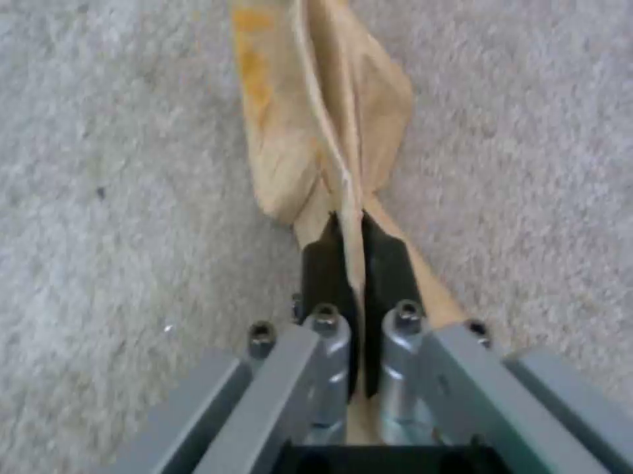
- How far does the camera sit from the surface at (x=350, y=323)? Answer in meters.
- 0.095 meters
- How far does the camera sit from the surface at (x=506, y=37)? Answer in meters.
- 0.151 meters
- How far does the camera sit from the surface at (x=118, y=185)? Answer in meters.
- 0.142 meters
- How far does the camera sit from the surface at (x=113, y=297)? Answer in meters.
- 0.138 meters
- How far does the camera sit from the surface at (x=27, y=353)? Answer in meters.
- 0.135 meters
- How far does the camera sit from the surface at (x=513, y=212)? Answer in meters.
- 0.145 meters
